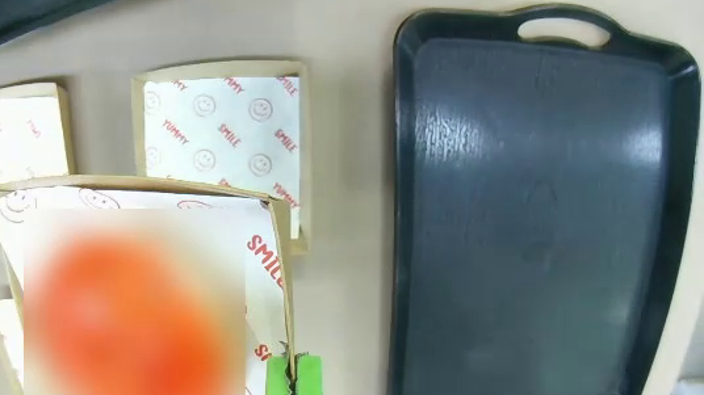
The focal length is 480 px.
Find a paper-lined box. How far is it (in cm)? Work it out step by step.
Location: (226, 124)
Opposite edges: (137, 156), (308, 156)
Apparent span = 308 - 137 = 171 px
Actual span ~ 14.1 cm
Distance from the camera = focal length * actual span / apparent span = 480 * 14.1 / 171 = 39.6 cm
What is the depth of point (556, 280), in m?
0.383
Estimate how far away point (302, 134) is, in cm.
36.2
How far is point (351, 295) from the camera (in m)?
0.410
